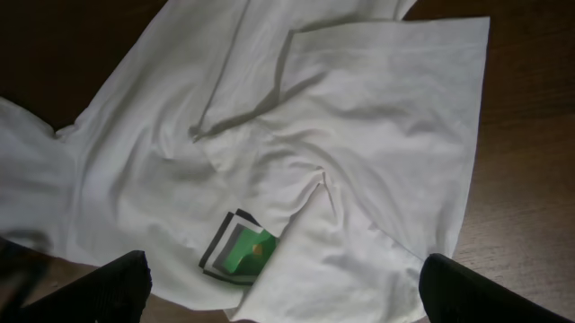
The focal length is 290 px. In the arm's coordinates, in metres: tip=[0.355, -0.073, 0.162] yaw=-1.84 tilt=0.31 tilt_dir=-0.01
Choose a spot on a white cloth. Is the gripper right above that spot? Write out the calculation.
White cloth: pixel (344, 167)
Spot straight below the gripper: (301, 175)
Offset right in the image ≈ 0.038 m
Offset up in the image ≈ 0.008 m
Image right, in the arm's axes = (cos(yaw), sin(yaw)) = (cos(-1.84), sin(-1.84)) = (-0.266, -0.964)
Image up, in the arm's axes = (-sin(yaw), cos(yaw)) = (0.964, -0.266)
Move = offset right × image right + offset up × image up = 0.038 × (-0.266, -0.964) + 0.008 × (0.964, -0.266) = (-0.002, -0.039) m
New position = tip + move = (0.355, -0.073) + (-0.002, -0.039) = (0.353, -0.112) m
Length of the move = √((-0.002)² + (-0.039)²) = 0.039 m
Lined up (within 0.02 m)? 0.039 ≥ 0.02, so no
